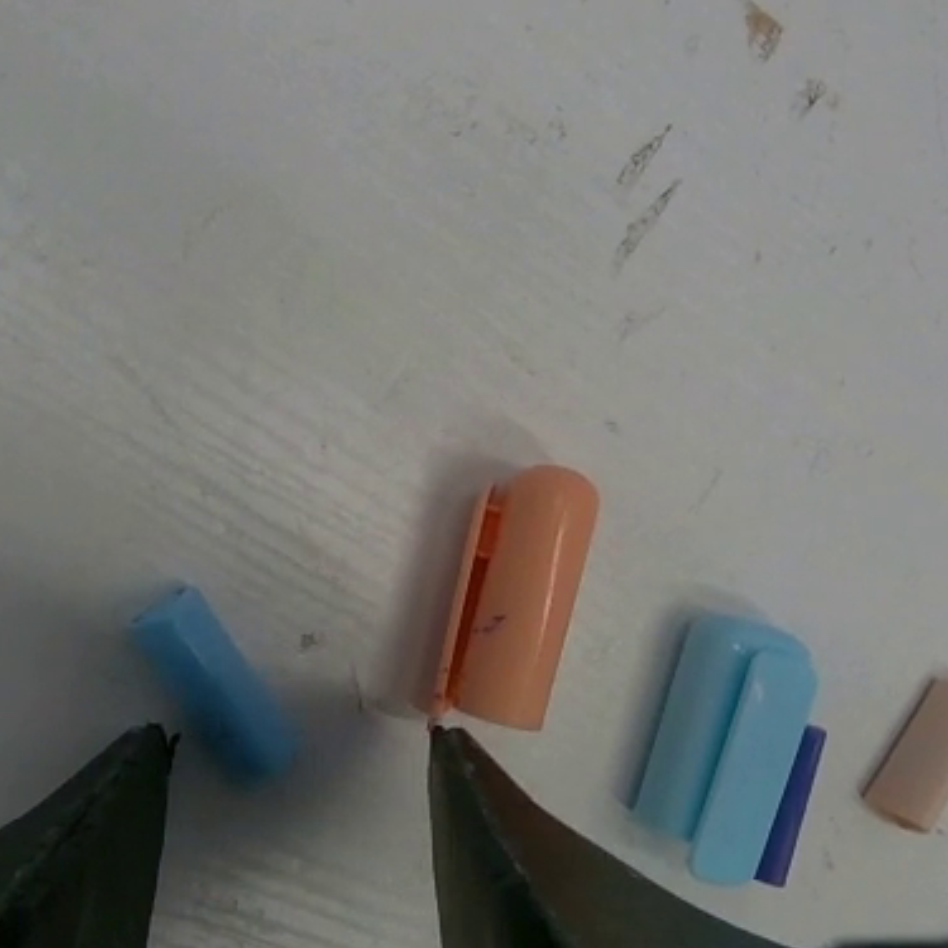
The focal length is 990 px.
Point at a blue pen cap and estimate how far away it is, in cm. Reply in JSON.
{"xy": [211, 686], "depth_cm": 14.8}
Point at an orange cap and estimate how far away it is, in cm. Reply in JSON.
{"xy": [519, 597], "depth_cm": 14.7}
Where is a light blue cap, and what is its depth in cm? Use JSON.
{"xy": [726, 741], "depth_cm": 16.6}
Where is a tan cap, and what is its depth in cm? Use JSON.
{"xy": [931, 752], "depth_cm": 19.2}
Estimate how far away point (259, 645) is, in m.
0.156
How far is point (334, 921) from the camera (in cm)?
16.5
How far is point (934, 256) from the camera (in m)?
0.187
